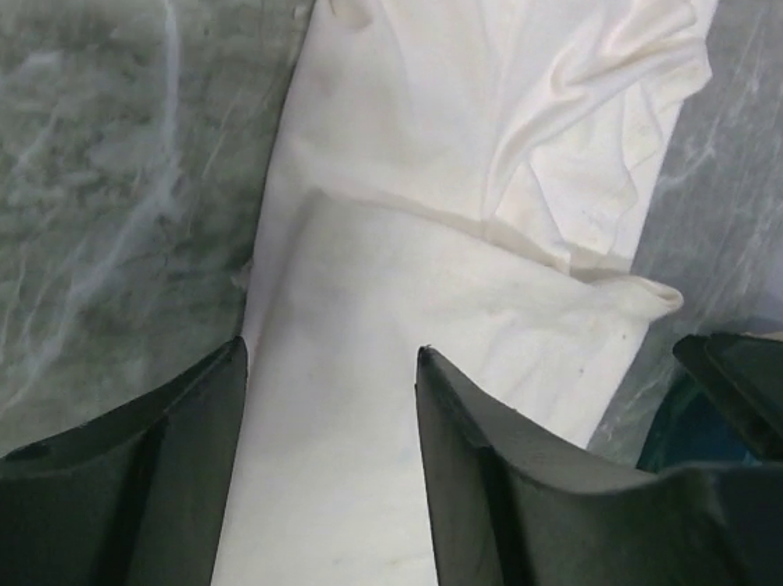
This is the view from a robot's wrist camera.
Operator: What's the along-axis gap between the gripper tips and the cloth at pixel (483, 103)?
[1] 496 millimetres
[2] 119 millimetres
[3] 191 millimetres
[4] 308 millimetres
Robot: [2] 119 millimetres
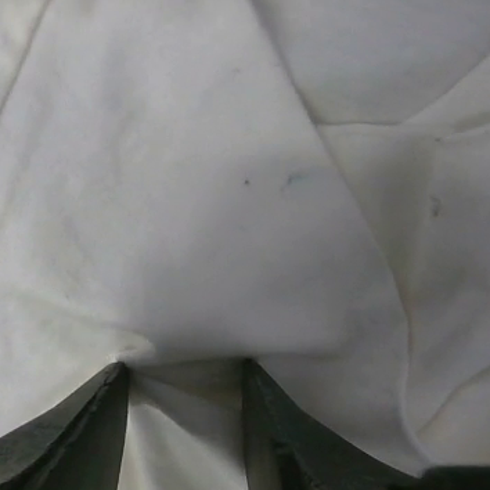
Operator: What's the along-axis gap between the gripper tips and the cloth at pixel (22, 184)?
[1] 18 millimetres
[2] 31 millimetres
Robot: [2] 31 millimetres
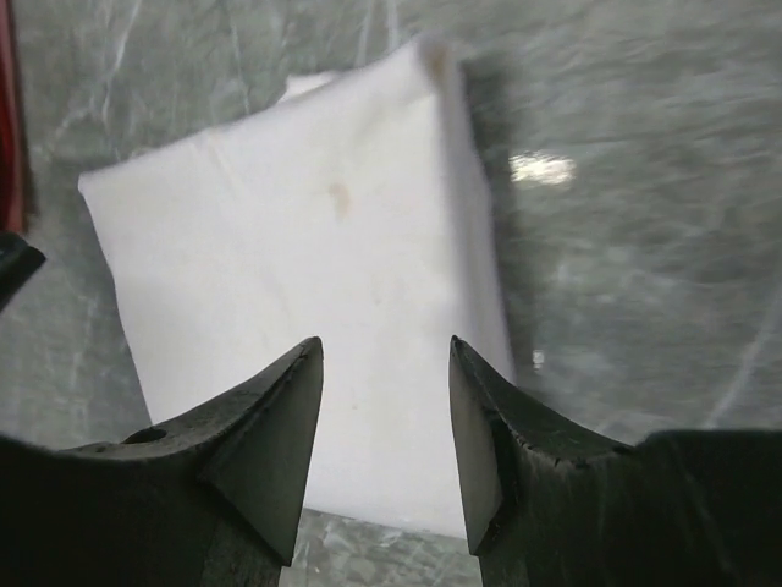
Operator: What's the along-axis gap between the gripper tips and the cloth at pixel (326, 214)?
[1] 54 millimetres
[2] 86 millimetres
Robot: [2] 86 millimetres
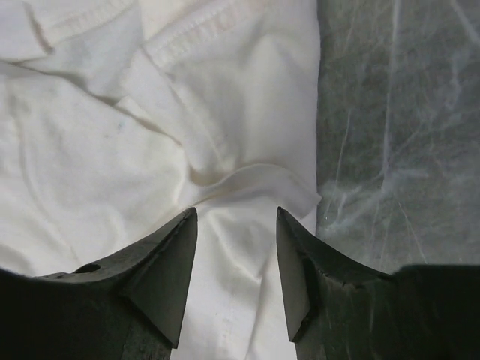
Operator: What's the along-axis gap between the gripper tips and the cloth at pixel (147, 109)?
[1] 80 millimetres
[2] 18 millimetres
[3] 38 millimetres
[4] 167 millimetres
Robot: [3] 38 millimetres
